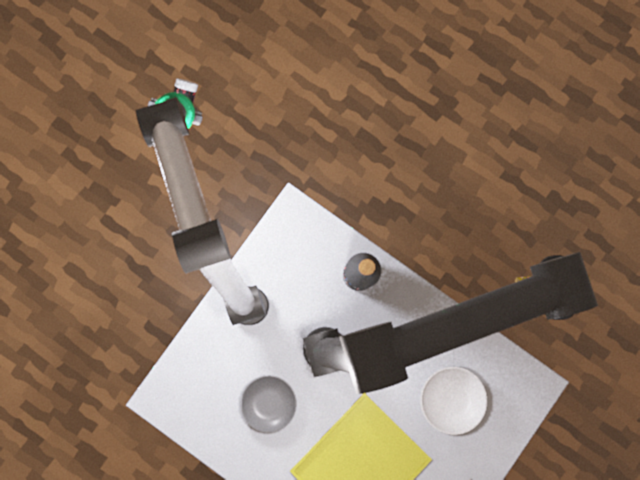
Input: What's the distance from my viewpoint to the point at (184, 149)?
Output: around 1.28 m
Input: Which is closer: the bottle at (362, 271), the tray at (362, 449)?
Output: the bottle
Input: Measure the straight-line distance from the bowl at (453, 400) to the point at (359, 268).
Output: around 0.47 m
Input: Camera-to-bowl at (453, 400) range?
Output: around 1.71 m
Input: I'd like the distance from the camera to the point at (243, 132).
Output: around 2.64 m
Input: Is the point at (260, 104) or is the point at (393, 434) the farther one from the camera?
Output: the point at (260, 104)
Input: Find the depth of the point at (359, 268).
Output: around 1.44 m
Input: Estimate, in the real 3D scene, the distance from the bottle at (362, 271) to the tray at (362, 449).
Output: around 0.49 m
